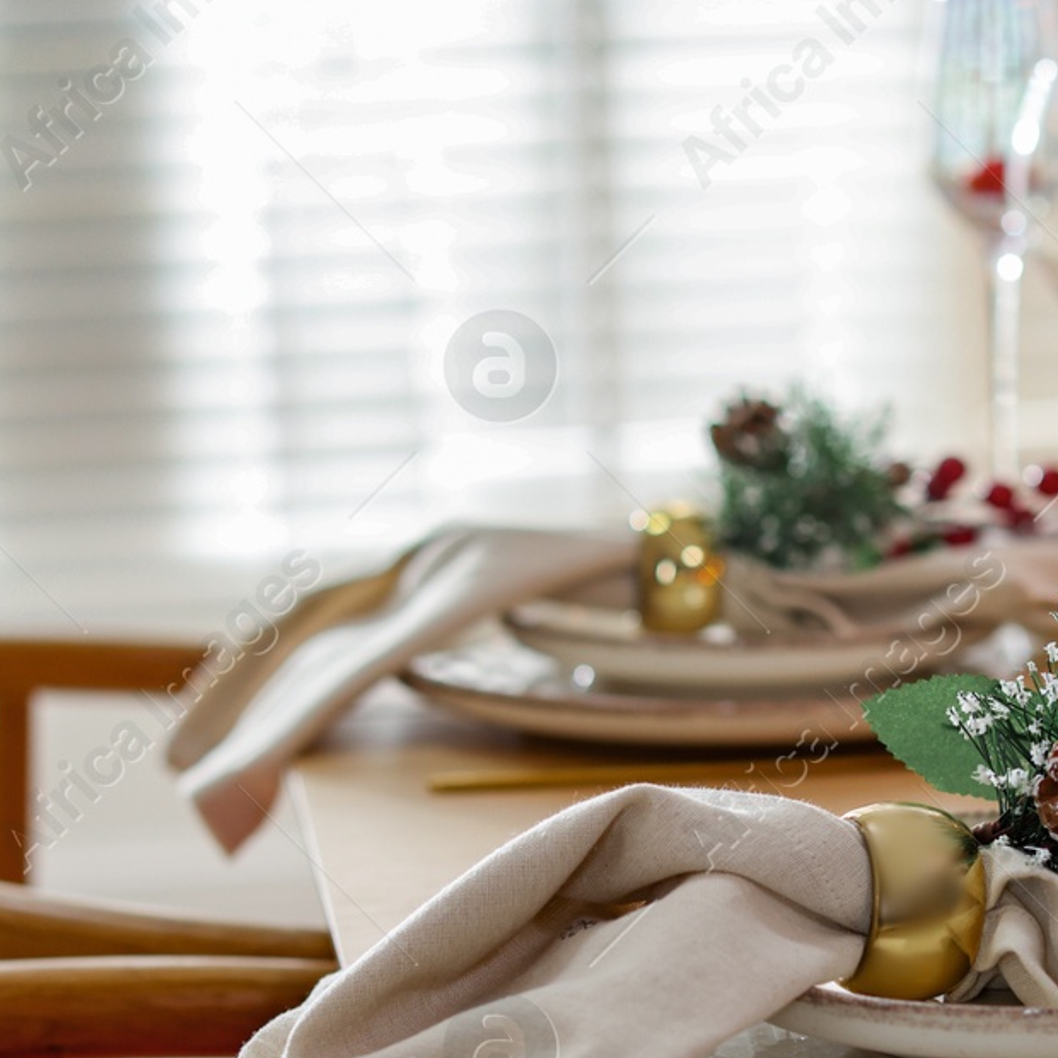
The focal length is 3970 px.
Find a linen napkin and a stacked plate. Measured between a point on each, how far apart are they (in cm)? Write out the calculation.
Linen napkin: pixel (782, 924), depth ≈ 103.0 cm
Stacked plate: pixel (719, 668), depth ≈ 146.3 cm
Offset across the image ≈ 7.7 cm
Depth offset = 146.3 - 103.0 = 43.3 cm
Straight-line distance = √(offset across the image² + depth offset²) = √(7.7² + 43.3²) = 44.0 cm
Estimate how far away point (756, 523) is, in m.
1.549
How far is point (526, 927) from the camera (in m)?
1.057
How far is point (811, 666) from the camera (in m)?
1.463
